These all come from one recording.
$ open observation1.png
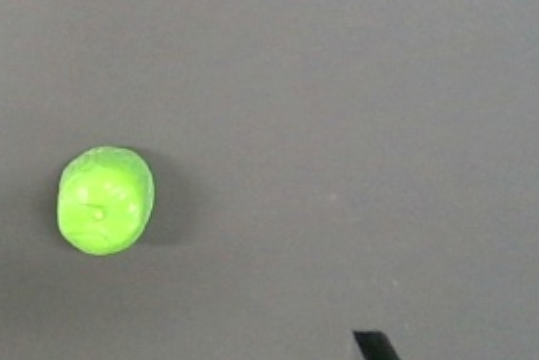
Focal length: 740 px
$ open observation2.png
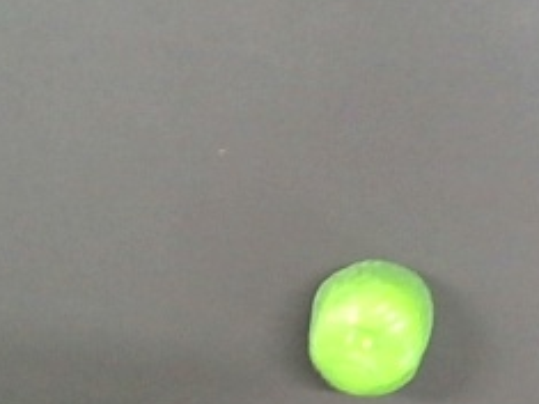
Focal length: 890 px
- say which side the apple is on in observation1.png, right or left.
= left
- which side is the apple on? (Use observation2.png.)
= right
